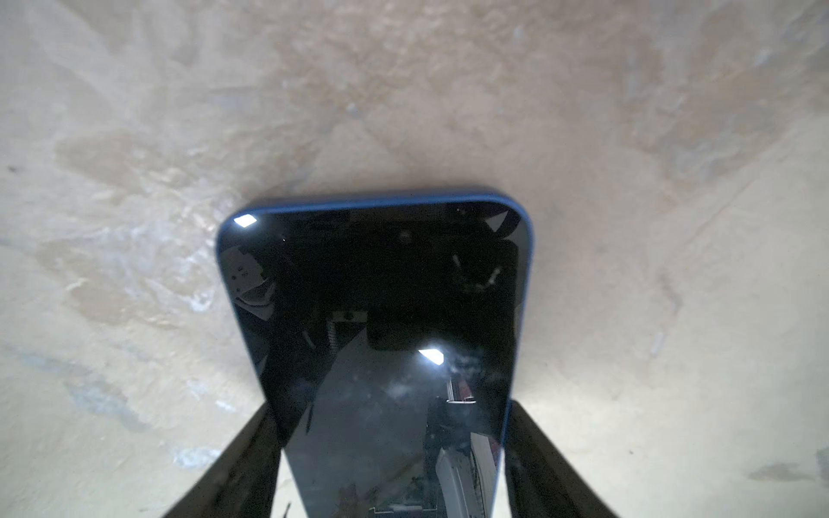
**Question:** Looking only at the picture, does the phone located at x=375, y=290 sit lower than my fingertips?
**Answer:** no

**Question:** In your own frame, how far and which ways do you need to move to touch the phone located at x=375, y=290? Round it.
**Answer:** left by 0 inches; up by 2 inches; back by 0 inches

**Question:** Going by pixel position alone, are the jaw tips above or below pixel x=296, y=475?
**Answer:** above

